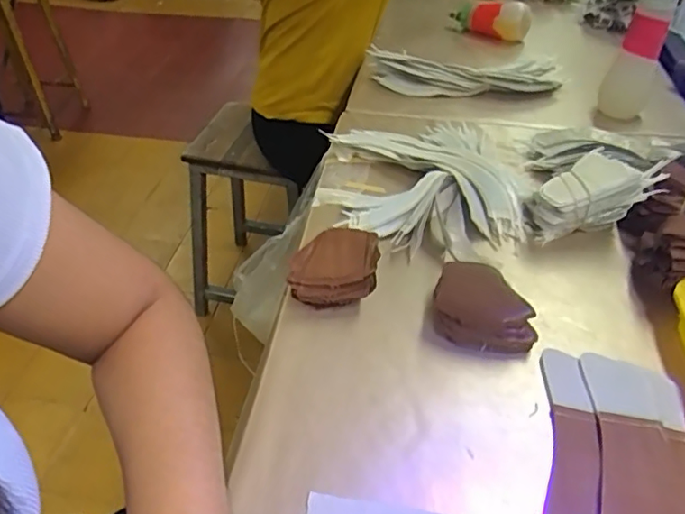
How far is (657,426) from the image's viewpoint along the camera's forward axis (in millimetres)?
438

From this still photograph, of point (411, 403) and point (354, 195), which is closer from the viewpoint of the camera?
point (411, 403)

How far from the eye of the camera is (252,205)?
1616 millimetres

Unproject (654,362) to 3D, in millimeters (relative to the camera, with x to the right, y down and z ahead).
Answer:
(273, 93, 488)

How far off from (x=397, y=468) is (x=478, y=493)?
0.200 ft

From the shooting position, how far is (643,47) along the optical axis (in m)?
0.821

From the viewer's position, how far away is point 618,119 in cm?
86.8

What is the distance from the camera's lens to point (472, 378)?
478 millimetres

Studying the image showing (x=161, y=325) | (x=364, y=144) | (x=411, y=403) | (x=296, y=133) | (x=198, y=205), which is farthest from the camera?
(x=198, y=205)

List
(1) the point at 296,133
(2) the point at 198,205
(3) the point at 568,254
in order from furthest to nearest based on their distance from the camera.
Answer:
(2) the point at 198,205 > (1) the point at 296,133 > (3) the point at 568,254

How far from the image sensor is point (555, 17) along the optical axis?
1.133 m

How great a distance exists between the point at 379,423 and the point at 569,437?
0.149m

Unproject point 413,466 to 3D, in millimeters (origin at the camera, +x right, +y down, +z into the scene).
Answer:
(53, 158, 417)

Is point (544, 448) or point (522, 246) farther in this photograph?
point (522, 246)

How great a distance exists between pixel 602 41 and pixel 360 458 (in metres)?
1.031

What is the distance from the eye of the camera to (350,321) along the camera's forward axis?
525 millimetres

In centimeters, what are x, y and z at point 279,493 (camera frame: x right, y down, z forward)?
(-4.5, 17.0, 39.4)

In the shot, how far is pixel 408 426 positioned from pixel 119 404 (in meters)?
0.224

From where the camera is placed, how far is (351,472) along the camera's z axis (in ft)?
1.347

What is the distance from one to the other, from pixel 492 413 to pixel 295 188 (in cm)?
79.0

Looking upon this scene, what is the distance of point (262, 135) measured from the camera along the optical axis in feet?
3.736

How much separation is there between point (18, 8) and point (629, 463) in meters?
2.364
